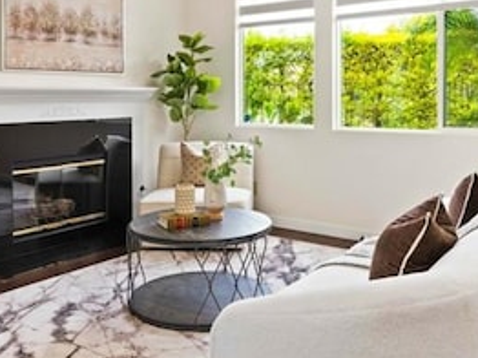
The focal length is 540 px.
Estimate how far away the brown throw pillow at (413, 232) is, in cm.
177.4
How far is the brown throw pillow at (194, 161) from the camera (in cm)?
480.1
